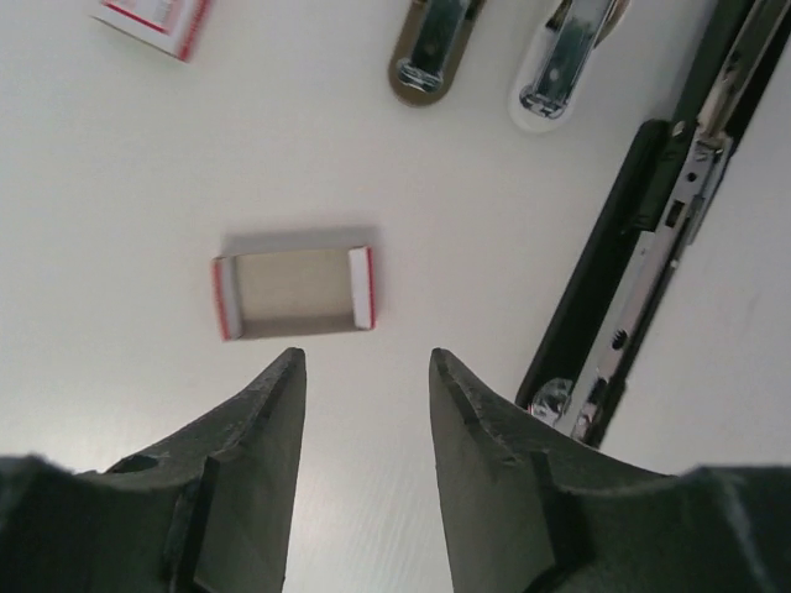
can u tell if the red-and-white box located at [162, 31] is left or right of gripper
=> Left, no doubt.
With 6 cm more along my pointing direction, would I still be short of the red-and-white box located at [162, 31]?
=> yes
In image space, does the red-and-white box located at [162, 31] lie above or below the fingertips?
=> The red-and-white box located at [162, 31] appears above the fingertips in the photo.
